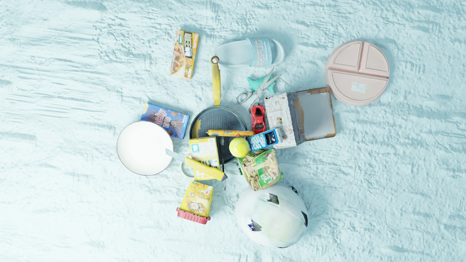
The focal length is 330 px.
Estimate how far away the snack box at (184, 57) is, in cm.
113.1
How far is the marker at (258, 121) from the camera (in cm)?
115.3
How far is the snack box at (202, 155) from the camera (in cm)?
110.2
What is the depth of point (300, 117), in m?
1.05
